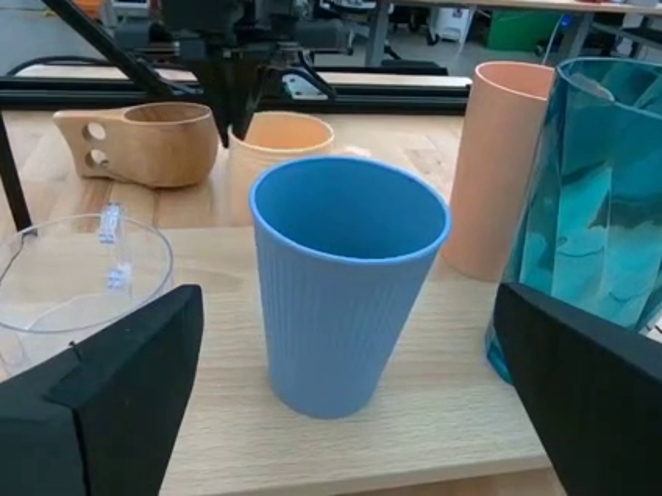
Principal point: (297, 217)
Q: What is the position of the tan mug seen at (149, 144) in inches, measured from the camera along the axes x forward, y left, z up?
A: (18.1, 5.4, 2.6)
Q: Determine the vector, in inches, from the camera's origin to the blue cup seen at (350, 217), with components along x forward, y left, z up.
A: (9.8, -1.0, 0.0)
